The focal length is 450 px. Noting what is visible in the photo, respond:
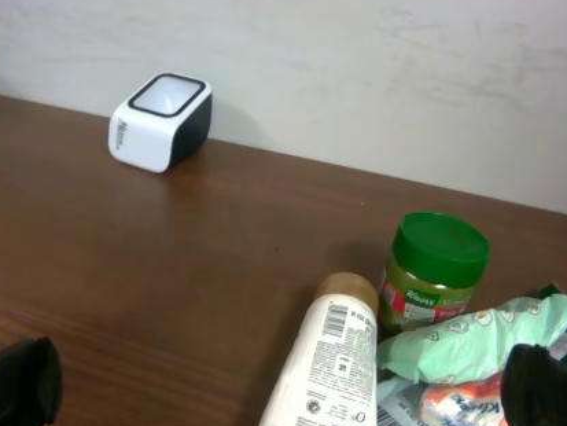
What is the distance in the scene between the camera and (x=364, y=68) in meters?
0.56

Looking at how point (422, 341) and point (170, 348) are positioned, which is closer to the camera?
point (422, 341)

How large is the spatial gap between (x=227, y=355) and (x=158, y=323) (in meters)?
0.06

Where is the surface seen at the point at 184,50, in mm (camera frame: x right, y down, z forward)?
(-134, -221, 595)

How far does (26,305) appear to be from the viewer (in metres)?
0.32

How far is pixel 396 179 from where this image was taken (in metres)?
0.61

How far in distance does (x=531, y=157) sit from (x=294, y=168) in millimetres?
300

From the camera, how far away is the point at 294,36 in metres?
0.56

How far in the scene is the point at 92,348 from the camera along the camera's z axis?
11.73 inches

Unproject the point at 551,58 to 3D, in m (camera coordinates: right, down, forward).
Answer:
(0.305, -0.177, 0.511)

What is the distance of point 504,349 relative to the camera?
272 millimetres

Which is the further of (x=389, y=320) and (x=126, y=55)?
(x=126, y=55)

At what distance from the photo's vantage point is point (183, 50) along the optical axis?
59.5 centimetres

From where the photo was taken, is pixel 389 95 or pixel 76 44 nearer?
pixel 389 95

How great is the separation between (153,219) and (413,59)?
1.187ft

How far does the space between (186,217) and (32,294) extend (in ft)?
0.53

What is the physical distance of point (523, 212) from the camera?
57.7 cm

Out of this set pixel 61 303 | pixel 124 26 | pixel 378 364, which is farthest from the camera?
pixel 124 26

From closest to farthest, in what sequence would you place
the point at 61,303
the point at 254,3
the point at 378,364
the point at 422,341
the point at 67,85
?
the point at 422,341
the point at 378,364
the point at 61,303
the point at 254,3
the point at 67,85

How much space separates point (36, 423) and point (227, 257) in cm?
31.6

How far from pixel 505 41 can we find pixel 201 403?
1.639 feet

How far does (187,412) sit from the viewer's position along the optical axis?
0.27m

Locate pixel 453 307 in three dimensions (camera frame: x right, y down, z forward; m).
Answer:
(0.121, 0.067, 0.321)
